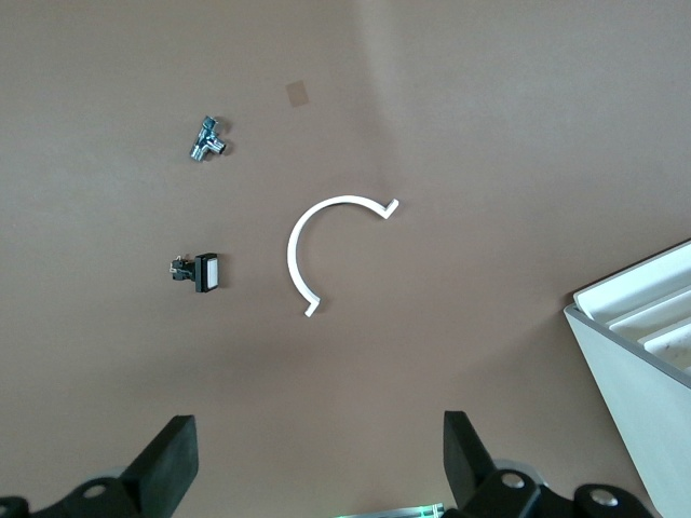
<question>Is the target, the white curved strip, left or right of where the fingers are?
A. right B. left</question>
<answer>A.</answer>
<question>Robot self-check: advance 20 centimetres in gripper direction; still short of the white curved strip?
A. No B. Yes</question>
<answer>B.</answer>
